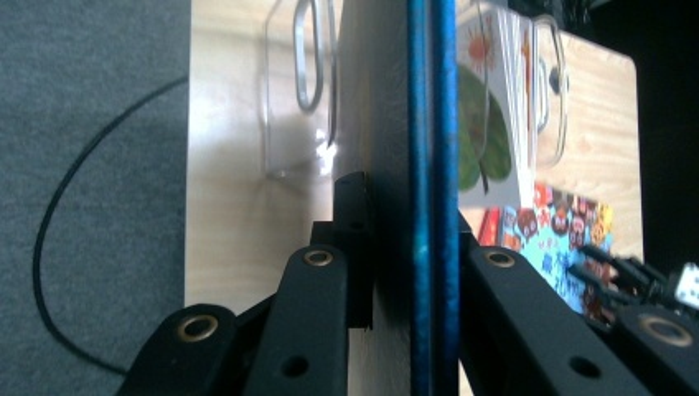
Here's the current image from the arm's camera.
- the surface at (610, 236) observed depth: 0.593 meters
- the surface at (28, 205) observed depth: 0.750 meters
- camera-to-surface at (180, 297) distance: 0.878 meters
- Euclidean distance the surface at (610, 236) to the surface at (136, 108): 1.021 meters
- larger camera distance the surface at (274, 198) or the surface at (472, 291): The surface at (274, 198)
- measured depth of the surface at (136, 108): 0.850 meters
- Euclidean distance the surface at (180, 297) to the surface at (28, 205): 0.371 meters
